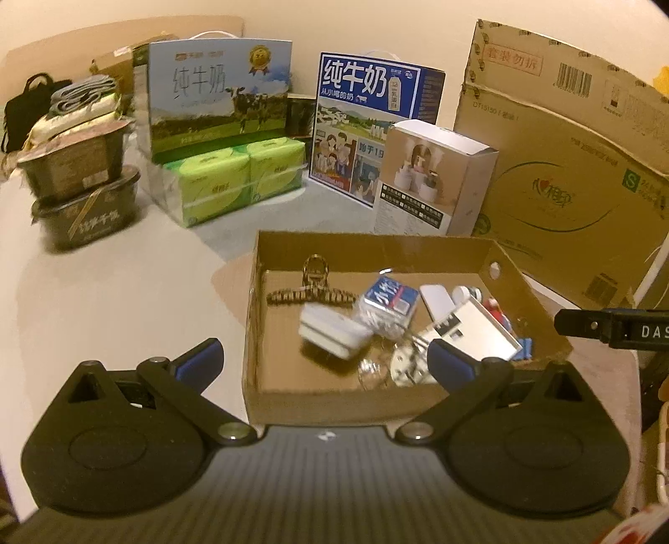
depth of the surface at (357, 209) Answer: ~56.9 centimeters
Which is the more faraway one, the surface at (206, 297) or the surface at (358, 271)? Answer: The surface at (358, 271)
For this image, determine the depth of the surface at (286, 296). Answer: ~35.6 centimeters
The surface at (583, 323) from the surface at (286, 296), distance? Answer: ~29.7 centimeters
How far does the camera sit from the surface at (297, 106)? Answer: ~59.8 centimeters
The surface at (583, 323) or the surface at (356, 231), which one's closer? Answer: The surface at (583, 323)
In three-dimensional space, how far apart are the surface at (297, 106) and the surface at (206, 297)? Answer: ~45.4 centimeters
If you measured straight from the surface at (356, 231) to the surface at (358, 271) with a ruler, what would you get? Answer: ~11.4 centimeters
